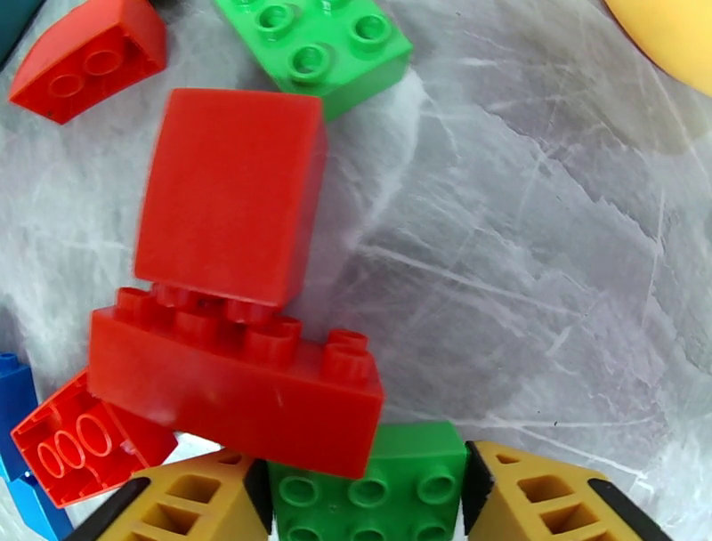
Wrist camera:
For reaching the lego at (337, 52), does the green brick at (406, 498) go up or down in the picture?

up

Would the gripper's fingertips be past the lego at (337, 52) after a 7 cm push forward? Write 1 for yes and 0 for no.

1

